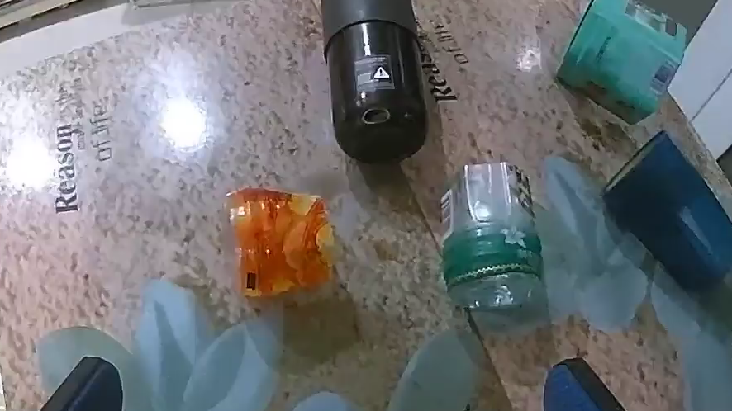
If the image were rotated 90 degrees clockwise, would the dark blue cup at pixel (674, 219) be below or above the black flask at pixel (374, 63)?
Below.
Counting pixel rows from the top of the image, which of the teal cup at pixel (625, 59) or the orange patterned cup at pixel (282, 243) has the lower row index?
The teal cup.
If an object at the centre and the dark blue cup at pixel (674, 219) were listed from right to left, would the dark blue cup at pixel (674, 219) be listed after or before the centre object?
Before.
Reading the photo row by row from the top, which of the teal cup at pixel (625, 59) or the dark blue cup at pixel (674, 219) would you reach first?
The teal cup.
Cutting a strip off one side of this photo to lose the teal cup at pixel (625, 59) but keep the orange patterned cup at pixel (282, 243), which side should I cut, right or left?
Right.
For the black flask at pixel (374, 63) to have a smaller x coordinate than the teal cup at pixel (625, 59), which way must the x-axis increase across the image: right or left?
Right.
